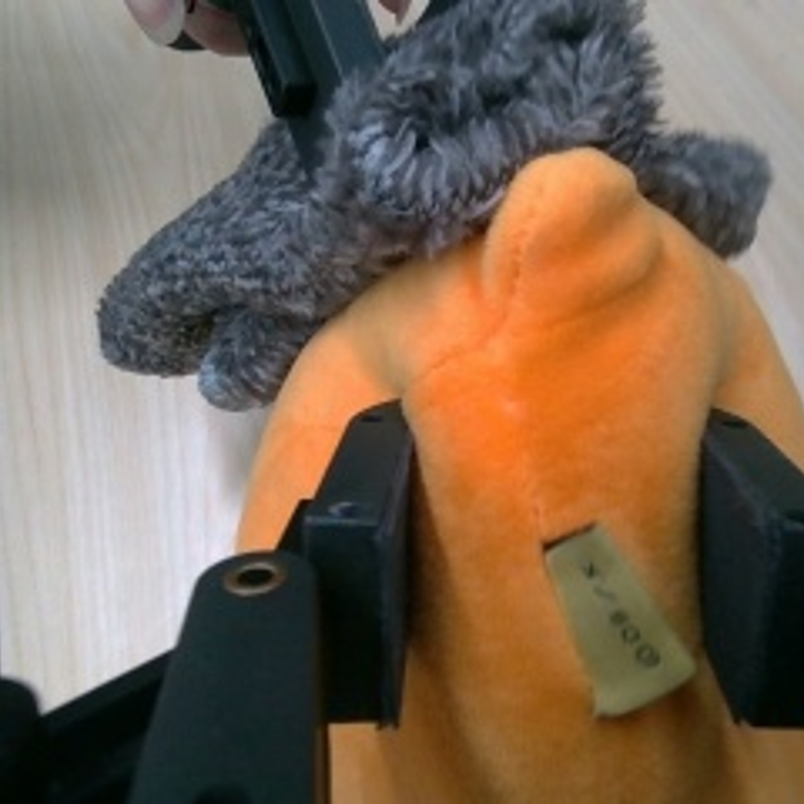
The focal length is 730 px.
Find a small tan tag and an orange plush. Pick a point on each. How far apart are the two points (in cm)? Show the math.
Small tan tag: at (621, 621), depth ≈ 8.2 cm
Orange plush: at (551, 386), depth ≈ 8.5 cm
Difference in the image plane ≈ 2.8 cm
Depth difference = 8.5 − 8.2 = 0.3 cm
Total distance = √(difference in the image plane² + depth difference²) = √(2.8² + 0.3²) = 2.8 cm
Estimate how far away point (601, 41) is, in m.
0.11
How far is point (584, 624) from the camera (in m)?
0.08
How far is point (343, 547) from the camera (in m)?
0.07
